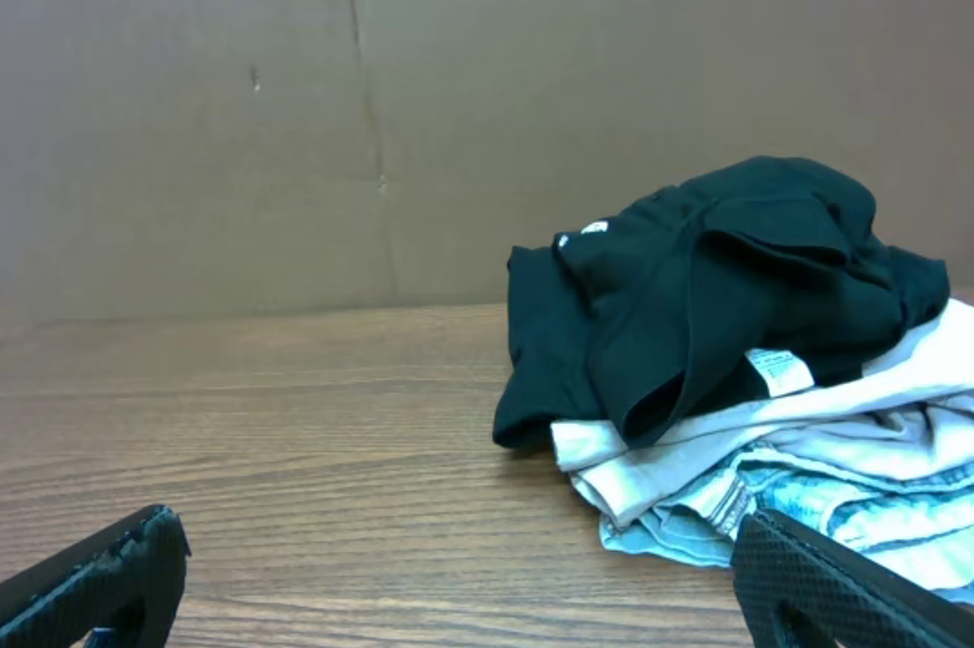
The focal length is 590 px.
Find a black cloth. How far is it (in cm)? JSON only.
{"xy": [739, 265], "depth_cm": 29.7}
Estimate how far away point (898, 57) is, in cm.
51.8
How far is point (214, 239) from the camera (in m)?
0.623
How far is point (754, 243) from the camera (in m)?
0.293
